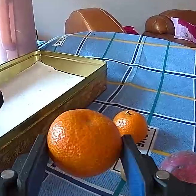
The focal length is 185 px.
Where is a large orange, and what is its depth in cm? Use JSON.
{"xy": [84, 142], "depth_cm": 9.8}
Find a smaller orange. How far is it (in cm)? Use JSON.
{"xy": [130, 126], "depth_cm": 20.9}
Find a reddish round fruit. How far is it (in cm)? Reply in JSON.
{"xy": [185, 167], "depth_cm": 13.2}
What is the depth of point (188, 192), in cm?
6.1
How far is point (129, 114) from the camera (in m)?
0.22
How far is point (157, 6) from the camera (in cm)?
248.6
